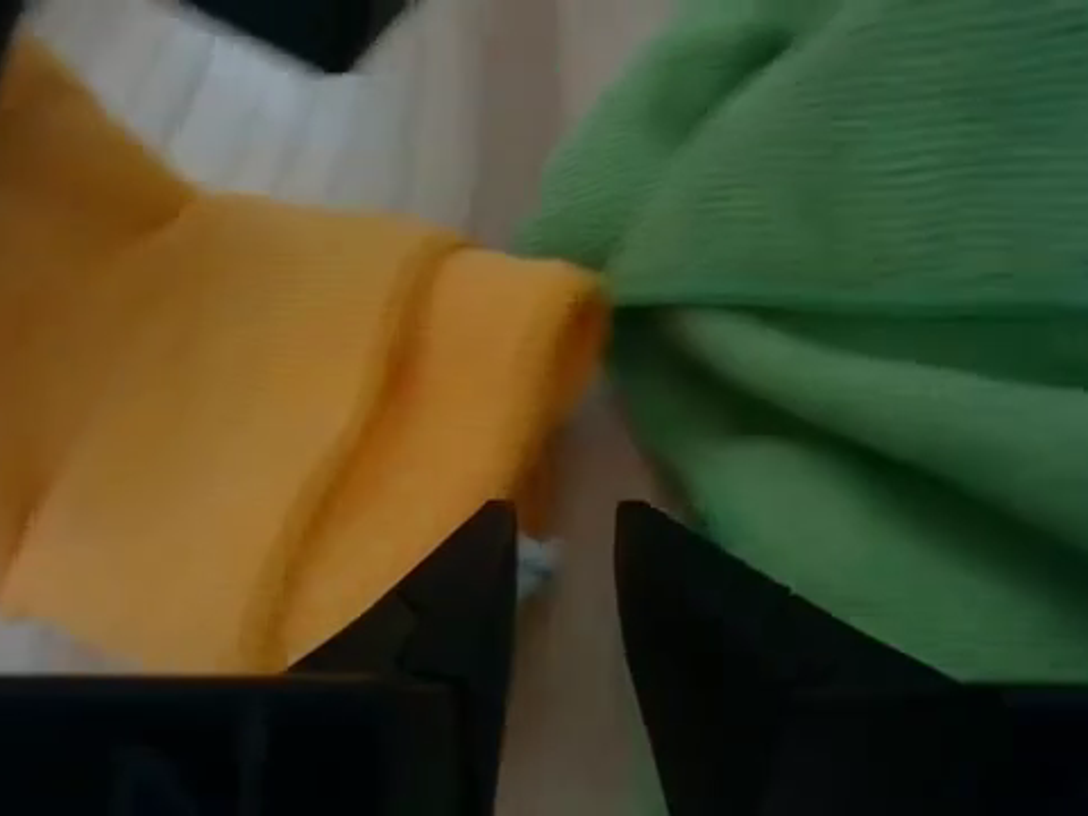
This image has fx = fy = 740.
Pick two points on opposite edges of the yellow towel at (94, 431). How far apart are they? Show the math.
True size ≈ 10.4 cm
Opposite edges: (18, 616), (194, 190)
Size in the image = √((194 − 18)² + (616 − 190)²) = 461 px
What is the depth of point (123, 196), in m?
0.175
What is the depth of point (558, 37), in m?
0.232
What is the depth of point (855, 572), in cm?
10.8
